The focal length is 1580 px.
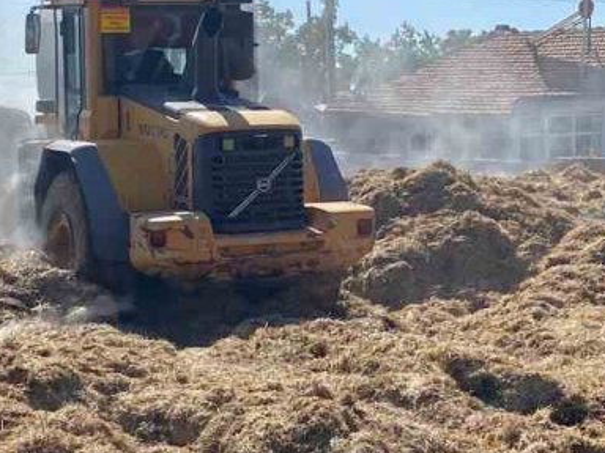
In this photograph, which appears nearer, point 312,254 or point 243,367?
point 243,367

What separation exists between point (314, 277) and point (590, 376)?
12.0 feet

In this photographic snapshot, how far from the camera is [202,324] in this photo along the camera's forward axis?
12978 millimetres

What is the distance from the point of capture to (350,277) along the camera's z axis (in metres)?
15.1

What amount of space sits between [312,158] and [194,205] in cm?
172

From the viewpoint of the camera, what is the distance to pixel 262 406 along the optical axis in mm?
9116

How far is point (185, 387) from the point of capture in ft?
32.4

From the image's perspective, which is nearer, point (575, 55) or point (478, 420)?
point (478, 420)

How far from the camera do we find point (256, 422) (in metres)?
8.76

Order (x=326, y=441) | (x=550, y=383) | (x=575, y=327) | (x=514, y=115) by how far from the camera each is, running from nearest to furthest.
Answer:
1. (x=326, y=441)
2. (x=550, y=383)
3. (x=575, y=327)
4. (x=514, y=115)

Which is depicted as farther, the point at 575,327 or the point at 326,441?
the point at 575,327

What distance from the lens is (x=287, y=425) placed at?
28.3ft

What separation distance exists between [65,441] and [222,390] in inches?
59.7

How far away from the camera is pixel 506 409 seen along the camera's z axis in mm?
9734

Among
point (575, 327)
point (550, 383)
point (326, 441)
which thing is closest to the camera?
point (326, 441)

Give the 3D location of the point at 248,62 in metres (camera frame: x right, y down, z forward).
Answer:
(-0.48, -1.45, 14.01)

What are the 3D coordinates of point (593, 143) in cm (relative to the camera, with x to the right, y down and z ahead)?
(752, -214, 4112)

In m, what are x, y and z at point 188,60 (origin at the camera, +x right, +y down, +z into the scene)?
(-1.01, -1.47, 14.11)

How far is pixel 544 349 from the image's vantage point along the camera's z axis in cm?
1234

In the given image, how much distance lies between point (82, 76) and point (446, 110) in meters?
29.1

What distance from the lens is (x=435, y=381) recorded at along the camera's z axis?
32.8ft

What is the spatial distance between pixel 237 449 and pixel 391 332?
3.94 m

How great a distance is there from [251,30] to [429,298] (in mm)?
2959
